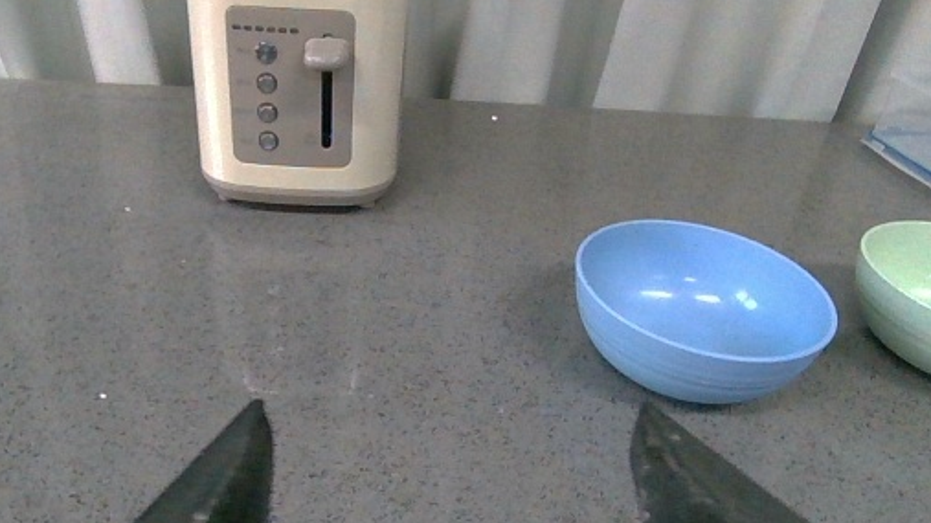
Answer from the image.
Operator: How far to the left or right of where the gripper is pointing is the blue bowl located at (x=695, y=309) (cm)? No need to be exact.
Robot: 18 cm to the right, more or less.
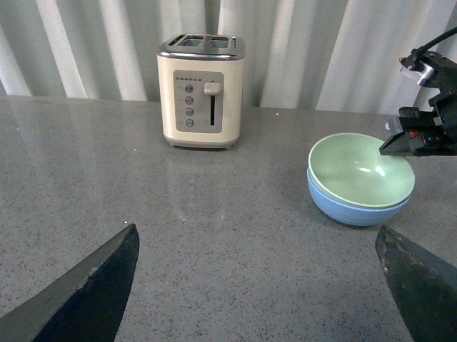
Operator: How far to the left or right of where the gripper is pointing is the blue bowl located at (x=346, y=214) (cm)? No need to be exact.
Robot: 14 cm to the right, more or less.
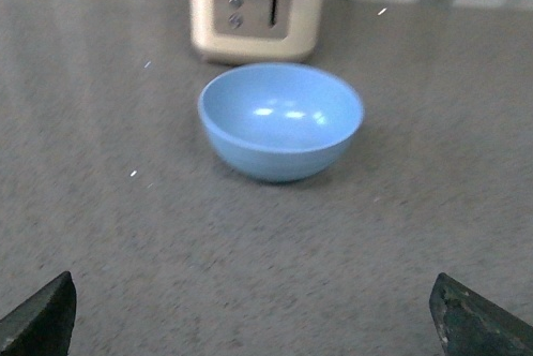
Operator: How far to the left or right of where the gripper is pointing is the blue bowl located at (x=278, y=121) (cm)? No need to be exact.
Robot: 6 cm to the right, more or less.
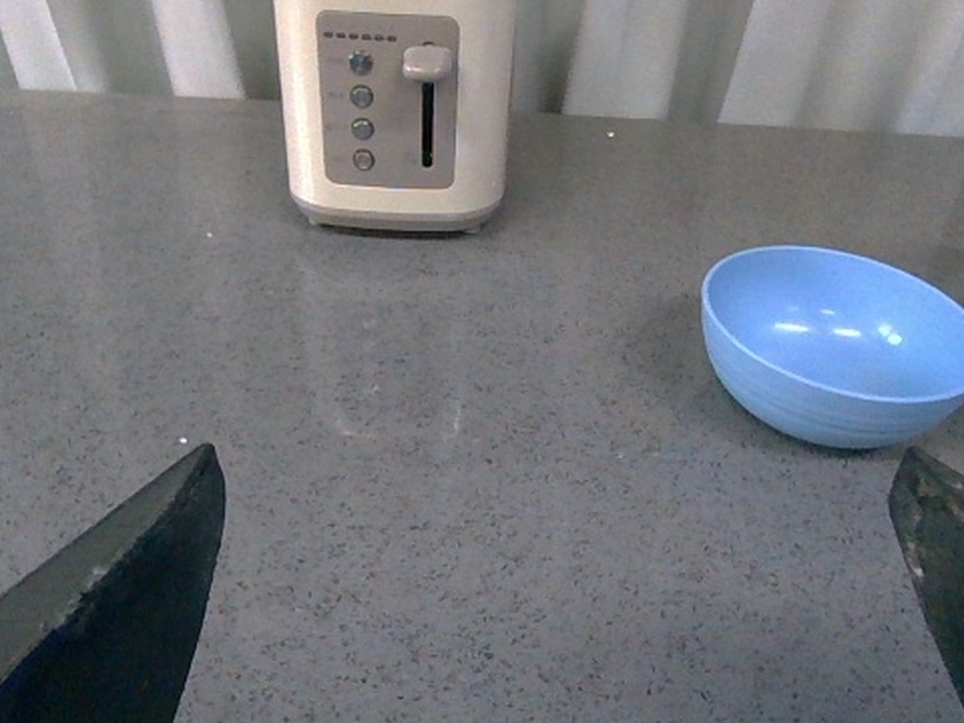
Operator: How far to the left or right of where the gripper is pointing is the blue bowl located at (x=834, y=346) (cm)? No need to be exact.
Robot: 19 cm to the right, more or less.
